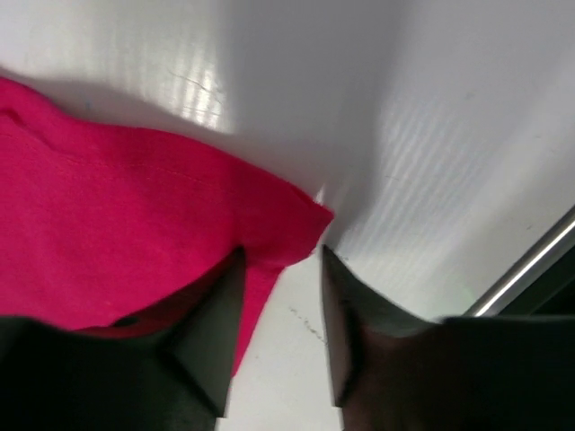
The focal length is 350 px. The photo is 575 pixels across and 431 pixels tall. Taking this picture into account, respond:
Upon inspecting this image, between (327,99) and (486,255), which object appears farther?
(486,255)

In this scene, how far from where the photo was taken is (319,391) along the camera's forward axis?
23.3cm

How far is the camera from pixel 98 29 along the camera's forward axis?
9.3 centimetres

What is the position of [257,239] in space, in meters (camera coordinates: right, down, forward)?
(-0.014, 0.010, 0.137)

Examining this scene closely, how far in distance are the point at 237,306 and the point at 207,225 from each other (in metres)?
0.03

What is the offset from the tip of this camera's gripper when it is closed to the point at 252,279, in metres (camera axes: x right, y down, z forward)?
(-0.013, 0.010, 0.005)

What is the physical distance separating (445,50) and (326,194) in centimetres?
5.7

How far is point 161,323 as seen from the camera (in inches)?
2.82

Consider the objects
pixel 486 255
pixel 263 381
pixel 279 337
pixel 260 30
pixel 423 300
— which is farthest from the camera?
pixel 263 381

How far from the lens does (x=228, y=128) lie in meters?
0.11

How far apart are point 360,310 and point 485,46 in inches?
3.06

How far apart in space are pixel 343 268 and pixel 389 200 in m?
0.03

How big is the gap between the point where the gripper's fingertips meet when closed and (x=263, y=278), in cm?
1.4

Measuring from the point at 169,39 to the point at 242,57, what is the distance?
2.0cm

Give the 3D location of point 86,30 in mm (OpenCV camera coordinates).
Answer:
(-55, -49, 93)

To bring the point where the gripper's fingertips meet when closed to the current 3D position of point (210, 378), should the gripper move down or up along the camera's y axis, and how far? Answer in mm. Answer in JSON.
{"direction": "down", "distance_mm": 23}

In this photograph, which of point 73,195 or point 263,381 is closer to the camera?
point 73,195

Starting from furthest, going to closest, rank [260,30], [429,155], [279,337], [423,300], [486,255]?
[279,337], [423,300], [486,255], [429,155], [260,30]

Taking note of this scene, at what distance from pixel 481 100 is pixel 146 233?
4.93 inches

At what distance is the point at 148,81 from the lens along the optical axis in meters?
0.10

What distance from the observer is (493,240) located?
0.465 feet

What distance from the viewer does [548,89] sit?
0.10 m

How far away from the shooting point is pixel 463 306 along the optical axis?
0.561 ft

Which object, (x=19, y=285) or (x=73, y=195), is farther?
(x=19, y=285)

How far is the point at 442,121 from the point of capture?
0.356 feet

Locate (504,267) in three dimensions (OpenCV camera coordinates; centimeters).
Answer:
(9.1, 2.3, 15.2)

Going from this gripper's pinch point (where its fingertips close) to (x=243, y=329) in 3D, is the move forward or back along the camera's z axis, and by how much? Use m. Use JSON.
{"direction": "forward", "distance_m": 0.031}
